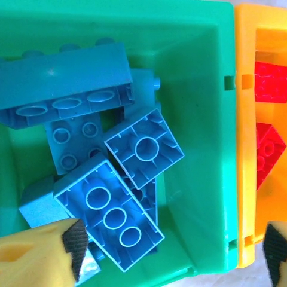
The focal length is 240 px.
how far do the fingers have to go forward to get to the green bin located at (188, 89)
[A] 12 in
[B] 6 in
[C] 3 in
C
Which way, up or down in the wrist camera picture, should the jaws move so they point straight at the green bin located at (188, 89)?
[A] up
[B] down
A
